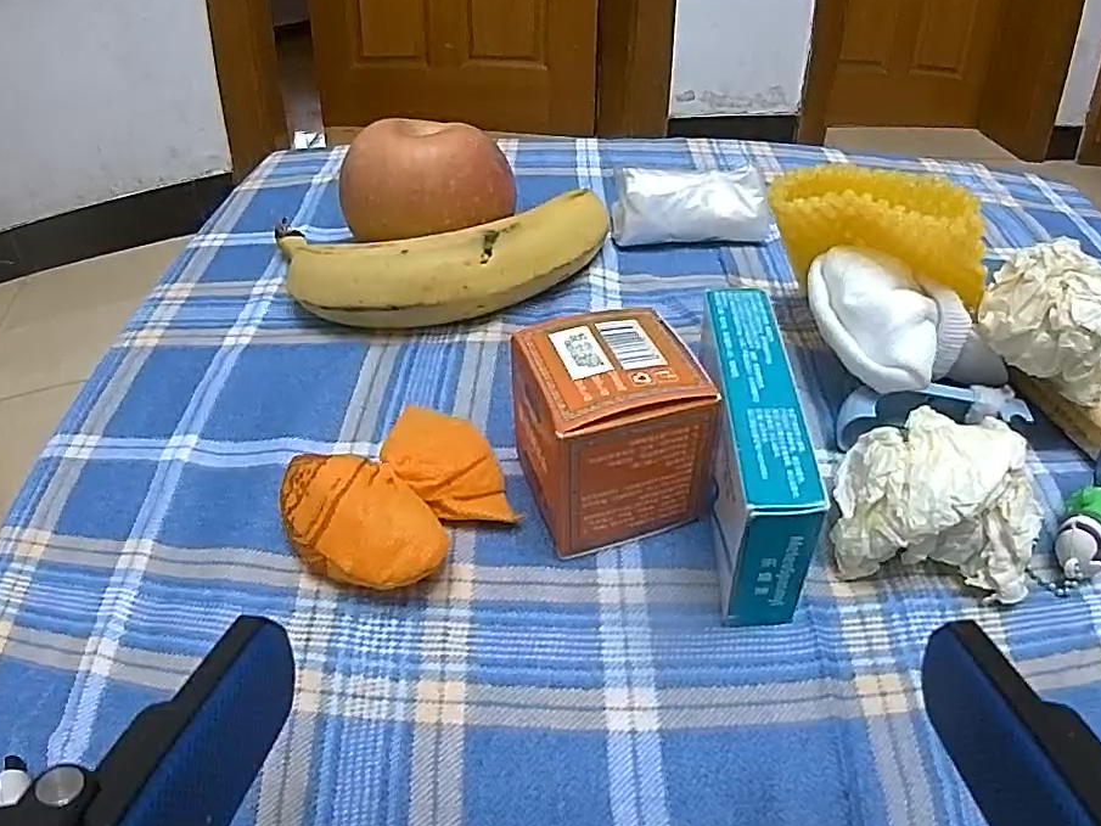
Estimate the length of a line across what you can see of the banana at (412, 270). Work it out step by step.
True span ~ 12.9 cm
Edge pixels: (287, 289), (601, 243)
Span in pixels = sqrt((601 - 287)**2 + (289 - 243)**2) = 317 px
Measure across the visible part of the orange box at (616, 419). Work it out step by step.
True span ~ 6.4 cm
Edge pixels: (587, 314), (649, 532)
Span in pixels = sqrt((649 - 587)**2 + (532 - 314)**2) = 227 px
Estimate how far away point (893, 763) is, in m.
0.161
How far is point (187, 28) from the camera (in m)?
1.165
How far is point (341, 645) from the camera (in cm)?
18.2
